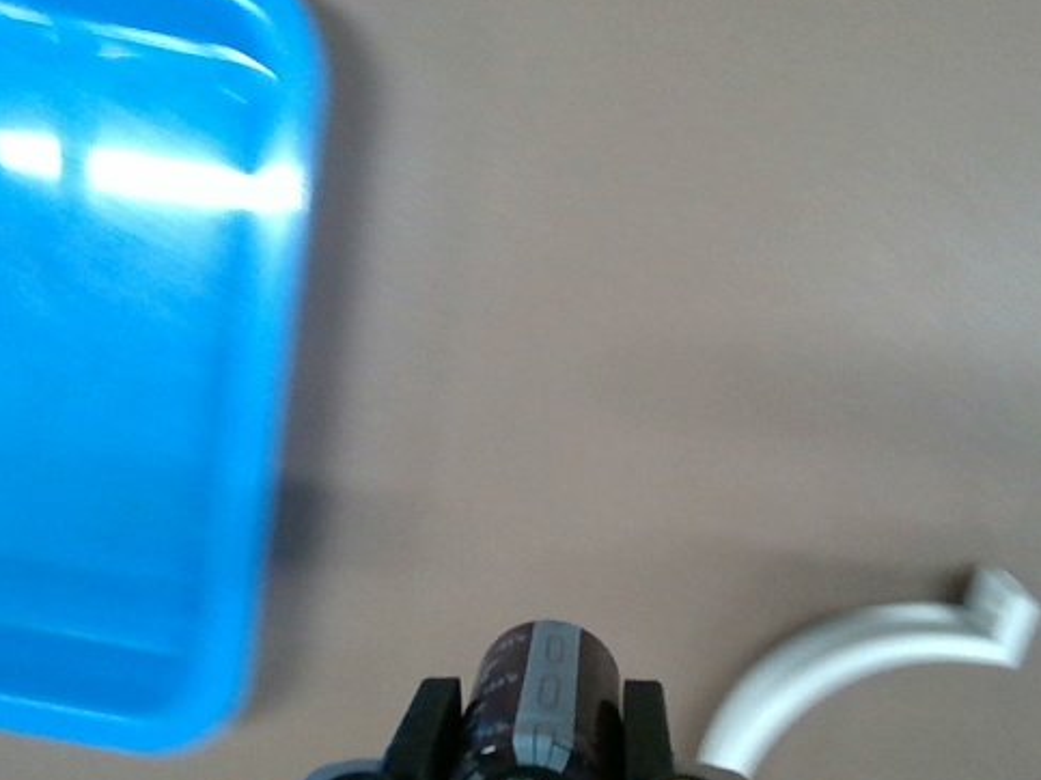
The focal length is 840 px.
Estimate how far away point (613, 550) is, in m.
0.304
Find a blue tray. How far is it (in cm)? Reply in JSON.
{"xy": [113, 82], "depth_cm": 27.3}
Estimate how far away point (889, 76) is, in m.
0.273
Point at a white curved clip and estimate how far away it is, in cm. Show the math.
Pixel: (988, 632)
Edge pixels: (706, 732), (1033, 598)
Apparent size = √((1033 - 706)² + (732 - 598)²) = 353 px
True size ≈ 12.4 cm
Depth = focal length · true size / apparent size = 840 · 12.4 / 353 = 29.5 cm
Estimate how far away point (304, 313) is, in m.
0.287
